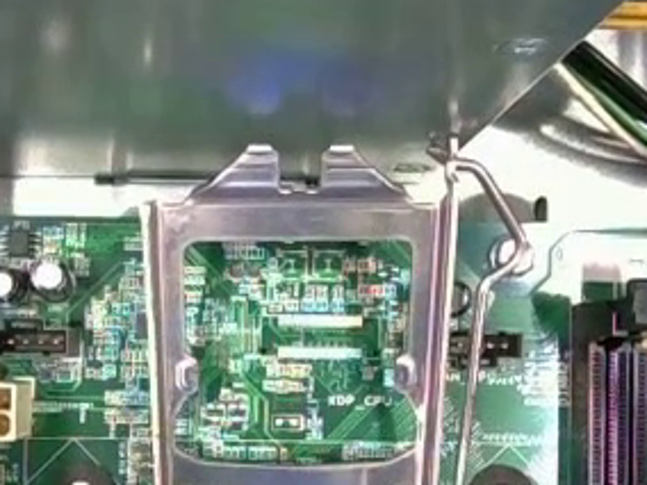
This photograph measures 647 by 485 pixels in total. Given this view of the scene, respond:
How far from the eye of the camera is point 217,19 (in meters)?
0.091

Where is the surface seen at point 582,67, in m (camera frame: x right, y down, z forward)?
(0.043, -0.029, 0.160)

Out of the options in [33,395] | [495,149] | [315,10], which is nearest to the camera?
[315,10]

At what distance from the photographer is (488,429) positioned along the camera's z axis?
163 mm

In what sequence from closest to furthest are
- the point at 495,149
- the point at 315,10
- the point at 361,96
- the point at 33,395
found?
the point at 315,10, the point at 361,96, the point at 33,395, the point at 495,149

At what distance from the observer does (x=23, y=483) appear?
15.2cm

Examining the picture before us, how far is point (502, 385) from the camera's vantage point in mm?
164

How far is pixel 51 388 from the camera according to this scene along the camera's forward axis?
6.08 inches

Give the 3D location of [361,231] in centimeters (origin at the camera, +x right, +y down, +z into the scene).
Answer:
(0.6, -0.2, 14.3)

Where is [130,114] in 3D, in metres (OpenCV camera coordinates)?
(-0.027, -0.018, 0.126)

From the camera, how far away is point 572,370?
16.5cm

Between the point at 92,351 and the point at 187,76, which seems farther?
the point at 92,351

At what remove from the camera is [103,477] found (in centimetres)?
15.3

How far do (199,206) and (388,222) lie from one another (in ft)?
0.096

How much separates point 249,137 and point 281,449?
5.6 centimetres

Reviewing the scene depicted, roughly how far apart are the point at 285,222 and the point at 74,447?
2.21 inches

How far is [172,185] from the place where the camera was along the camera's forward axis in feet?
0.547

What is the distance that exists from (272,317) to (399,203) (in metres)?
0.034

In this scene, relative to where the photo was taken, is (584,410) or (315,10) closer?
(315,10)

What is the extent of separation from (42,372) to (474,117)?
0.085 m

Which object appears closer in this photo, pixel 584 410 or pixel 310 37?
pixel 310 37

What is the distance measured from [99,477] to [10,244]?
4.4 centimetres

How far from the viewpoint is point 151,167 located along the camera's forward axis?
160mm
